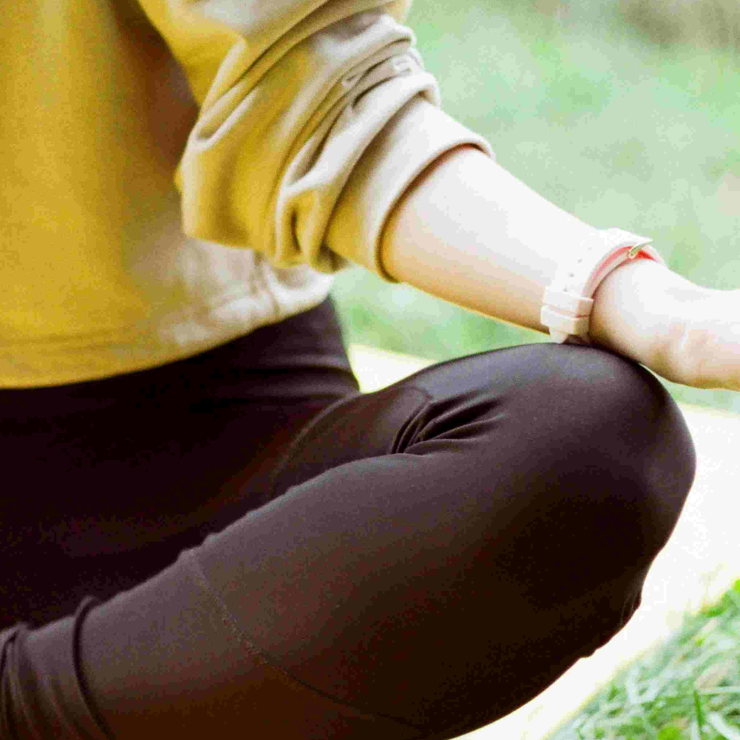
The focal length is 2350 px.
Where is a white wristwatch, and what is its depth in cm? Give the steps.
Location: (588, 280)
Edge pixels: (548, 330), (631, 232)
Apparent size = sqrt((631 - 548)**2 + (330 - 232)**2) = 128 px
Real size ~ 6.2 cm
Depth = focal length * real size / apparent size = 2350 * 6.2 / 128 = 113.8 cm
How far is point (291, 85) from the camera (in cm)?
113.8
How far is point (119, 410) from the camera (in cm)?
125.4
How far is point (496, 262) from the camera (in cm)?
112.7
